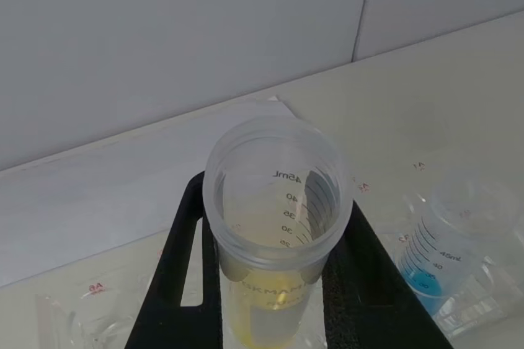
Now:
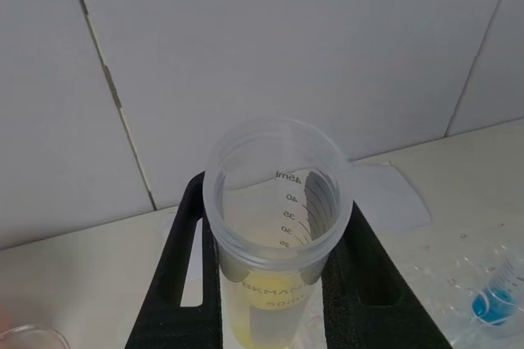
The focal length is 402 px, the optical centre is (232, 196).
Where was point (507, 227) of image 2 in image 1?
[432, 172]
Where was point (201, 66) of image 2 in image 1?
out of view
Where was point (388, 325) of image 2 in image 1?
on the gripper
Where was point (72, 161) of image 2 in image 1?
out of view
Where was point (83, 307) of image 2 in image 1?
out of view
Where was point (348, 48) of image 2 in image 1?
out of view
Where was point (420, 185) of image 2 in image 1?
[317, 124]
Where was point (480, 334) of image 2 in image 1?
hidden
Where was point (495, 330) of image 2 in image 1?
hidden
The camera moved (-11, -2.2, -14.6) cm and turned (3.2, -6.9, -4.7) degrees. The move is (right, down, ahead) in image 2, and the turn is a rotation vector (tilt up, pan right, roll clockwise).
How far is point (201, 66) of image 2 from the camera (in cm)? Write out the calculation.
Match in image 1: out of view, so can't triangulate
Depth by eye ~ 37.9 cm
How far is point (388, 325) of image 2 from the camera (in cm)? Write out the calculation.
Match in image 1: it moves with the camera, so can't triangulate
Depth by eye ~ 7.3 cm
